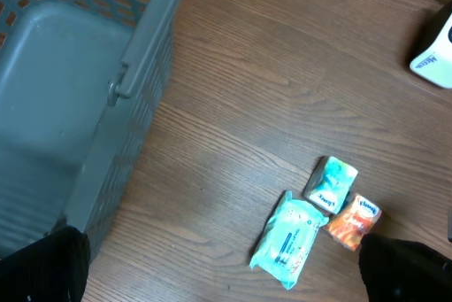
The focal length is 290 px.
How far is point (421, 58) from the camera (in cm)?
45.0
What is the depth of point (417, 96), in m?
0.48
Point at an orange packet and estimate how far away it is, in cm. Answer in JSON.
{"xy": [351, 223], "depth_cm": 42.4}
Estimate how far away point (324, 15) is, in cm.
48.5
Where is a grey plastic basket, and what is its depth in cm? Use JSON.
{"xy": [55, 49], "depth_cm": 42.4}
